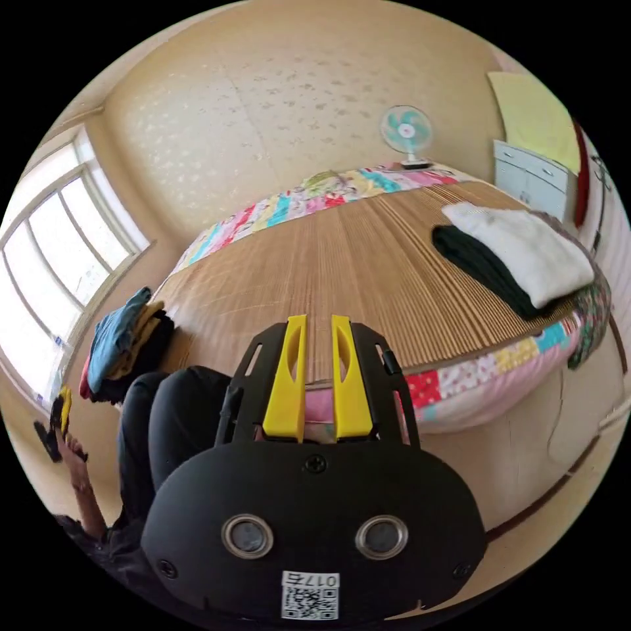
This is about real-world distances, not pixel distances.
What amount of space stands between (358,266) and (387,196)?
1.907 feet

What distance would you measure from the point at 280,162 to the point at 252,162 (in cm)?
24.7

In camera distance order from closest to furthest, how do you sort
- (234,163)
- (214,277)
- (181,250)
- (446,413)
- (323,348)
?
(446,413)
(323,348)
(214,277)
(234,163)
(181,250)

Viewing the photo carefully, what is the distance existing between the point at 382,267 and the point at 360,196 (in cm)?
64.7

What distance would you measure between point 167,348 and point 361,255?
2.483ft

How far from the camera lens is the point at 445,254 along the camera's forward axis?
389 millimetres

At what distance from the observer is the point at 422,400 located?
0.807 ft

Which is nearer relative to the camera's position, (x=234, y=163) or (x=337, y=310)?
(x=337, y=310)

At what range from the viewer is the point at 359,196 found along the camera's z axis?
2.703 ft

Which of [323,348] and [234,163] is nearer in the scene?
[323,348]

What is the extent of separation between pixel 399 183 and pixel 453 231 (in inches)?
28.43

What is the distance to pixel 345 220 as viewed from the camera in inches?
26.60

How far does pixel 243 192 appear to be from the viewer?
1.393 meters

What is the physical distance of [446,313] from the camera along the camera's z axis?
0.304 metres

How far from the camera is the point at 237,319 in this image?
50.9 centimetres

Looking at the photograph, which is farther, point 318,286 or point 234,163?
point 234,163

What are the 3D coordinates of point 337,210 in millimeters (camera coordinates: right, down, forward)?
(105, -514, 767)

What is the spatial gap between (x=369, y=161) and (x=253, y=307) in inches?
62.81

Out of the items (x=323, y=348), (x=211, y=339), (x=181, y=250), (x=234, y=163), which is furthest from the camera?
(x=181, y=250)

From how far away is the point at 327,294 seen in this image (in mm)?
443

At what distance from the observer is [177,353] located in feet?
1.726

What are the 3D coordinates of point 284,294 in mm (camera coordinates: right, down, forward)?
(-85, -74, 500)

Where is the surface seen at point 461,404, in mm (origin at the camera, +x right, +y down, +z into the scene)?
(242, 138, 227)
